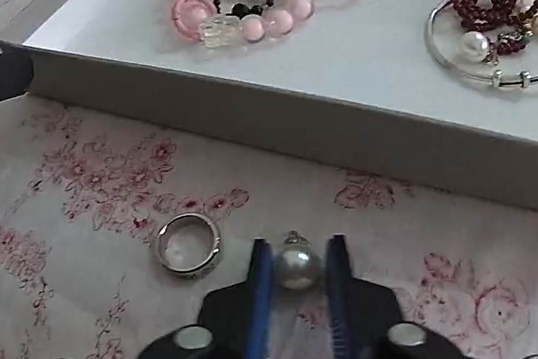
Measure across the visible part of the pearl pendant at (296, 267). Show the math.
Physical size: about 1.4 cm
Opposite edges: (283, 286), (311, 246)
Size in pixels = sqrt((311 - 283)^2 + (286 - 246)^2) = 49 px
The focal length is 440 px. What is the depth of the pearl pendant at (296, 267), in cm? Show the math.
Distance = focal length * physical size / size in pixels = 440 * 1.4 / 49 = 12.6 cm
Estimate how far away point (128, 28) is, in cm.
21.5
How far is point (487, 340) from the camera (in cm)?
10.8
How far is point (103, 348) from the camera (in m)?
0.114
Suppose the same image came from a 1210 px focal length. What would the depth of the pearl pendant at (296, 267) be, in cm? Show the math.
Distance = focal length * physical size / size in pixels = 1210 * 1.4 / 49 = 34.6 cm
